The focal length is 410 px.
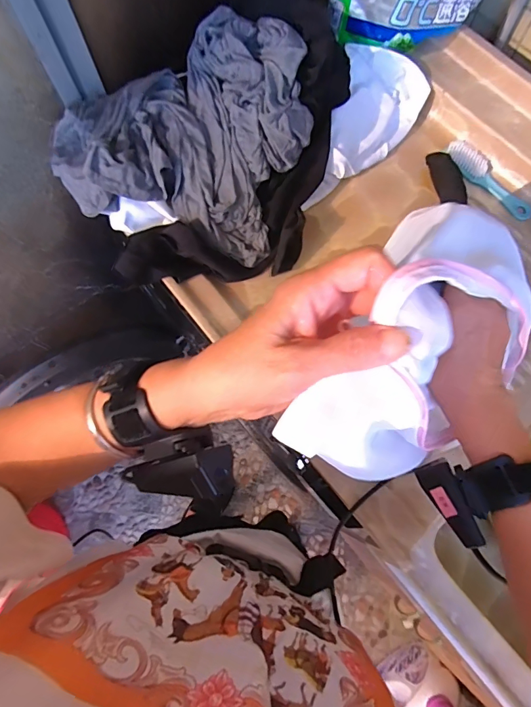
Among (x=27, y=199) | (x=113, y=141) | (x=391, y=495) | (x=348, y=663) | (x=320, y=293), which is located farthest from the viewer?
(x=27, y=199)

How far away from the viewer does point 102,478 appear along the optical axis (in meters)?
1.350

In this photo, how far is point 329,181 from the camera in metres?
0.590

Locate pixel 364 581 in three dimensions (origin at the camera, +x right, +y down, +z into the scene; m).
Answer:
(0.298, 0.688, 1.250)

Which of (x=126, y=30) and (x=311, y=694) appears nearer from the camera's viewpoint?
(x=311, y=694)

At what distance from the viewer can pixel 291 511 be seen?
129.9 centimetres

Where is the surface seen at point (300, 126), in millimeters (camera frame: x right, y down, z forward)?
(44, -287, 522)

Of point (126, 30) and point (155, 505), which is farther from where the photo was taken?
point (155, 505)

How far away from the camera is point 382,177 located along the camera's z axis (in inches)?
24.96

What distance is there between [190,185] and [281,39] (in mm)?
221

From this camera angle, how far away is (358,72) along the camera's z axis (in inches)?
24.25

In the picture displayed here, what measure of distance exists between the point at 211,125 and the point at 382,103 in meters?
0.284

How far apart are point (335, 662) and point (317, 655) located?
0.041 feet

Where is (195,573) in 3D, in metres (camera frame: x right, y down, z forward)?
(-0.051, 0.159, 0.301)

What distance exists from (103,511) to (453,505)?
123.5 cm

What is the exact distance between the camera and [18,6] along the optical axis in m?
0.431

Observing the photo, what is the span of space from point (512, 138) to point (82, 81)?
24.35 inches

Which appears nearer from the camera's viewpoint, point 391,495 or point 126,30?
point 391,495

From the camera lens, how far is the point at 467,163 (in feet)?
2.076

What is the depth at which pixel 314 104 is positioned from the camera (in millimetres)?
545

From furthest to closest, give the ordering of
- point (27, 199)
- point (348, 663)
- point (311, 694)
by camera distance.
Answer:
point (27, 199)
point (348, 663)
point (311, 694)

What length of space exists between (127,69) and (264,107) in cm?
21.1

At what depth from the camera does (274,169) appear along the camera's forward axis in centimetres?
53.9
